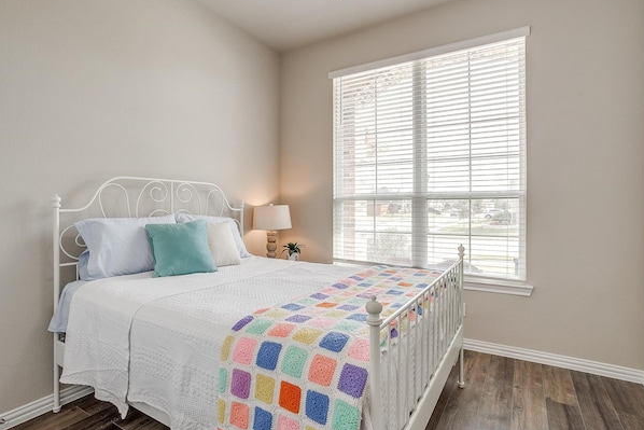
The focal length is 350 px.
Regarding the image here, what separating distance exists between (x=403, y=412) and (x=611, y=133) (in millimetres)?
2376

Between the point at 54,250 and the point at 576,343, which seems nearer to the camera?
the point at 54,250

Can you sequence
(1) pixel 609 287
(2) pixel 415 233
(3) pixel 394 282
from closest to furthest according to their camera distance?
(3) pixel 394 282
(1) pixel 609 287
(2) pixel 415 233

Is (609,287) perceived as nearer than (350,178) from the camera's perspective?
Yes

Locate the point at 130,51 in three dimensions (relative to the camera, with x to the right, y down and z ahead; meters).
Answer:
(-1.34, -1.15, 2.47)

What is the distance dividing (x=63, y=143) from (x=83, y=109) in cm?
26

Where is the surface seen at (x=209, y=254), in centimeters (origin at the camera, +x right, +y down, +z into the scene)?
(-75, 27, 234)

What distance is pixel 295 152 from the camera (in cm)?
384

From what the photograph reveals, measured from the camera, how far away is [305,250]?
377 cm

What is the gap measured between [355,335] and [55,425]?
1885 millimetres

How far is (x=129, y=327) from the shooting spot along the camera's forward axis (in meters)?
1.60

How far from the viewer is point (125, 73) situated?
2.44 m

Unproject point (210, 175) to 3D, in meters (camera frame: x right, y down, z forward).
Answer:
(-0.98, -0.35, 3.10)

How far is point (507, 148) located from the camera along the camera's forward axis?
2720mm

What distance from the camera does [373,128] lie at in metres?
3.38

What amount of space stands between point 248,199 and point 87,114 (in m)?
1.56

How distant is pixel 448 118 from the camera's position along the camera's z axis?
2.96m

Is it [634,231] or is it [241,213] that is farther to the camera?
[241,213]

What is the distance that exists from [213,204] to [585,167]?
2923mm

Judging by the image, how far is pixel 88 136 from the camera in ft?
7.36

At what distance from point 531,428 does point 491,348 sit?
0.98 meters

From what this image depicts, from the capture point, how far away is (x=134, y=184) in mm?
2531

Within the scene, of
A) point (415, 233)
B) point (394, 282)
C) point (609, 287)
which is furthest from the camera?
point (415, 233)
